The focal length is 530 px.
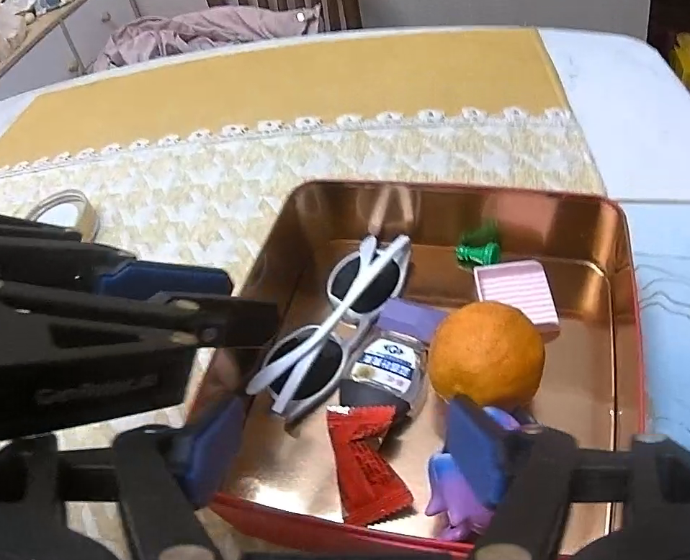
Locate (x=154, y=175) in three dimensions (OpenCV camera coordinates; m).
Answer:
(-0.168, -0.092, 0.447)

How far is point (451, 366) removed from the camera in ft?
0.721

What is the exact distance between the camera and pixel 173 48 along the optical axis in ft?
3.274

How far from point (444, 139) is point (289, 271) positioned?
0.179m

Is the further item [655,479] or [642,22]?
[642,22]

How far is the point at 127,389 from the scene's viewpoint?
4.70 inches

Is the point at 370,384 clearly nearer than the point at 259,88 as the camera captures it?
Yes

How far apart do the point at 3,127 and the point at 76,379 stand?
71.5 cm

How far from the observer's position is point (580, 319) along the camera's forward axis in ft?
0.900

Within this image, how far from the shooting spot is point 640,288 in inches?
11.24

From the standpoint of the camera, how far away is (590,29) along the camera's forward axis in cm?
111.0

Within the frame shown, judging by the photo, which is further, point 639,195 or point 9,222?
point 639,195

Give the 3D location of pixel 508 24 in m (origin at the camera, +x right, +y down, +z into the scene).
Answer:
(0.390, -0.612, 1.140)

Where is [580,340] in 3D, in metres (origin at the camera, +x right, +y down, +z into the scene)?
(0.126, 0.032, 0.266)

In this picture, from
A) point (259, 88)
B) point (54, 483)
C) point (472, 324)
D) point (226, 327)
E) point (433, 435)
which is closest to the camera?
point (54, 483)

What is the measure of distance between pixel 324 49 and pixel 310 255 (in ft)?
1.041

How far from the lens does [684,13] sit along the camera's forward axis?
1.931m

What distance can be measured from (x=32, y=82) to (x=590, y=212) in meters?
1.001

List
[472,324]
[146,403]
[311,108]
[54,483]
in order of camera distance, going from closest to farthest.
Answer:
[54,483], [146,403], [472,324], [311,108]

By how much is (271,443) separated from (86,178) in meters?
0.350

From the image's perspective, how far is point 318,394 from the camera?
0.262 metres

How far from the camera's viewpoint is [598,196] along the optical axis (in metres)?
0.251

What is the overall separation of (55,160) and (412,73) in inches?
15.08
